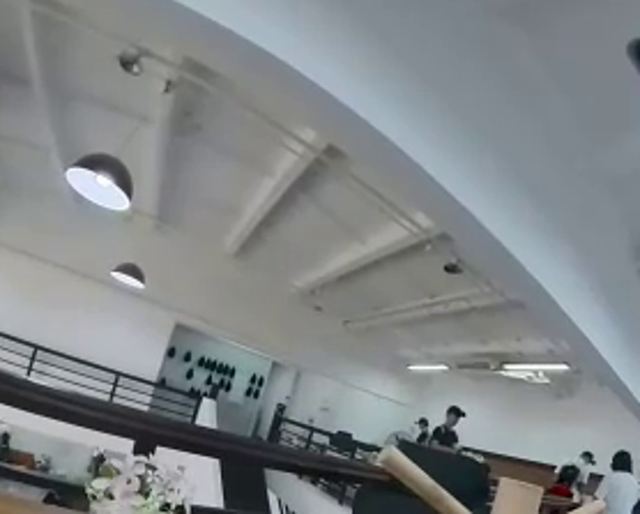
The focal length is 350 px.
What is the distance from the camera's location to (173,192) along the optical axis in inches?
226.50

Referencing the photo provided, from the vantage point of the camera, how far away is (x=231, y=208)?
5.857 m

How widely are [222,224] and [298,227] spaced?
1.503m

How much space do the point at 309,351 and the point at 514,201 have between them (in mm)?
5996

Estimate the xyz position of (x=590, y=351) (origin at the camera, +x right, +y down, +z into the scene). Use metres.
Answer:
(2.081, 0.592, 2.115)

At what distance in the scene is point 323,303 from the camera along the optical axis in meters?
7.186

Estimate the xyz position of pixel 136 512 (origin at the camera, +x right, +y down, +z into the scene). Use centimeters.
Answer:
(-36.2, 41.3, 50.2)

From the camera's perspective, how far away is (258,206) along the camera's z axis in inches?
212.82

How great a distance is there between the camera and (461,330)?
18.686ft

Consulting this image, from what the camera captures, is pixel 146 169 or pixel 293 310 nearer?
pixel 146 169

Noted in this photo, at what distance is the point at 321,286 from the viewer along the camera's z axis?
6.719m

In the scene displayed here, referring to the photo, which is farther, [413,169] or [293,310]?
[293,310]

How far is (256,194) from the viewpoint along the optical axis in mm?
5317

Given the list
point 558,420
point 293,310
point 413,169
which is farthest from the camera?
point 293,310

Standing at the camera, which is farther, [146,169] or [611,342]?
[146,169]

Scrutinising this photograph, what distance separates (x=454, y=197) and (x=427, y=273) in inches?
141.65

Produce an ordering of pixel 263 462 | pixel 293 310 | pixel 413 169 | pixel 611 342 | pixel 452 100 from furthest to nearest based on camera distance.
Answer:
pixel 293 310, pixel 611 342, pixel 452 100, pixel 413 169, pixel 263 462

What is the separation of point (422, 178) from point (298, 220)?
13.266 feet

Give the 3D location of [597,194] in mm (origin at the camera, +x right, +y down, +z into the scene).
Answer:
(2203, -703, 2442)

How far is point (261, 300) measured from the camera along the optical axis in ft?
23.460

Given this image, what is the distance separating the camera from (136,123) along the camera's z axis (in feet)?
14.106

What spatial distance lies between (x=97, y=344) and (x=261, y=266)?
3290mm

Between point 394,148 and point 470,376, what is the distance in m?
5.672
